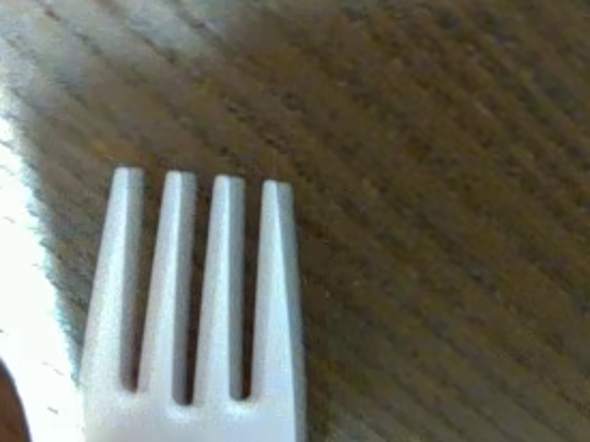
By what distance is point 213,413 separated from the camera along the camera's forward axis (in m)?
0.076

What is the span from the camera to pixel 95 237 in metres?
0.082

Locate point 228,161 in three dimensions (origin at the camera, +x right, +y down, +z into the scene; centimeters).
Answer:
(-0.7, -0.6, 7.6)

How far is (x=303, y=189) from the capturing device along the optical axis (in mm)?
76

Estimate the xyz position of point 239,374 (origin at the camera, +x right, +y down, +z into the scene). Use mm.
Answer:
(-6, 17, 77)

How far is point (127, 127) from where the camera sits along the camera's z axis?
3.00 inches

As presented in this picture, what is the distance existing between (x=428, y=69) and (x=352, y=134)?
0.010 meters

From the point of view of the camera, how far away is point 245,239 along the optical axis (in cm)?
7.8

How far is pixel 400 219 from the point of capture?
7.6 cm

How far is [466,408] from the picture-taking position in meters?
0.085

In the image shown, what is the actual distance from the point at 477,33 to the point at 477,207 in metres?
0.018

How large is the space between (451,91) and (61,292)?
0.051 m

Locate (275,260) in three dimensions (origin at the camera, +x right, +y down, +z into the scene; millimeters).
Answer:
(-2, 4, 76)

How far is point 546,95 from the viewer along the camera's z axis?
0.228 feet

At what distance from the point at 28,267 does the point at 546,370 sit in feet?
0.205

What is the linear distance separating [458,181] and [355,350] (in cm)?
2.4

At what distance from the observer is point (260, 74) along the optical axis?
0.237 ft
